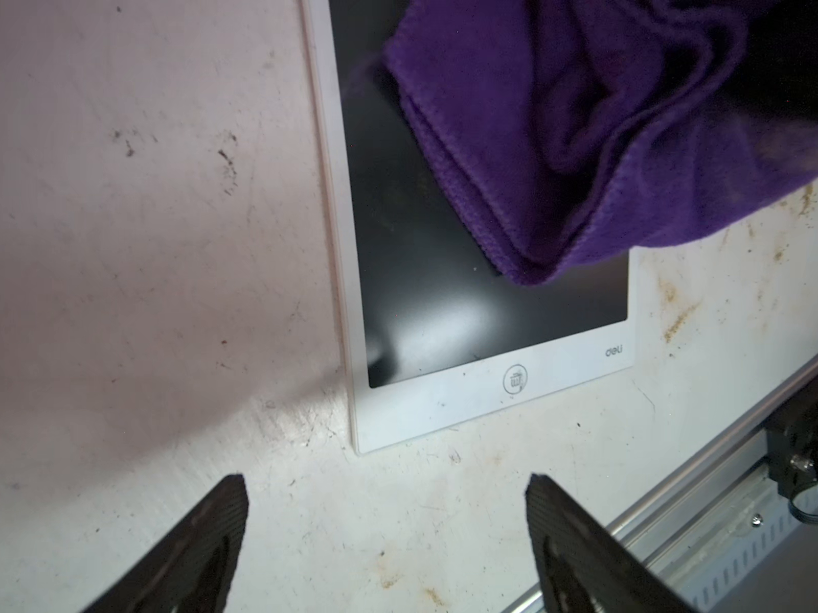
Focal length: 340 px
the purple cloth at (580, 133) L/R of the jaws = Right
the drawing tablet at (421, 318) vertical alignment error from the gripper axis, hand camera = 1.9 cm up
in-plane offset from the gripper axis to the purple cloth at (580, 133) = 7.8 cm right and 8.3 cm up
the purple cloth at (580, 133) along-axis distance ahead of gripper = 8.6 cm
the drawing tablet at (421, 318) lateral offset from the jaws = 1.6 cm right
